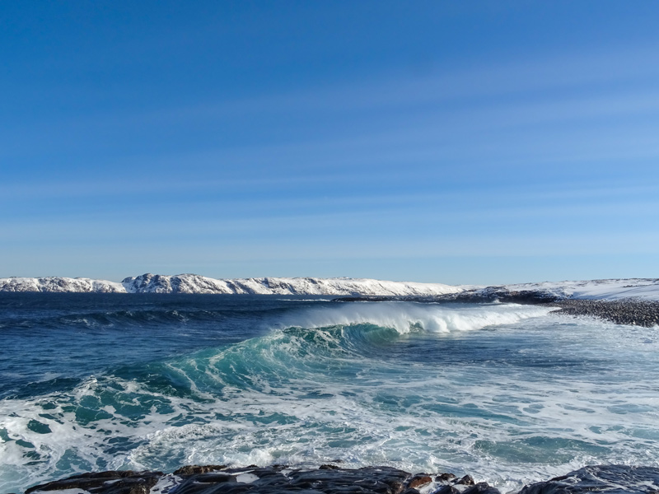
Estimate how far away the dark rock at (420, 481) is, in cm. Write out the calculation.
Opposite edges: (406, 486), (430, 476)
Real size: about 32.2 cm
Size in the image = sqrt((430 - 406)^2 + (486 - 476)^2) = 26 px
Focal length: about 470 px
Depth = focal length * real size / size in the image = 470 * 32.2 / 26 = 582.1 cm
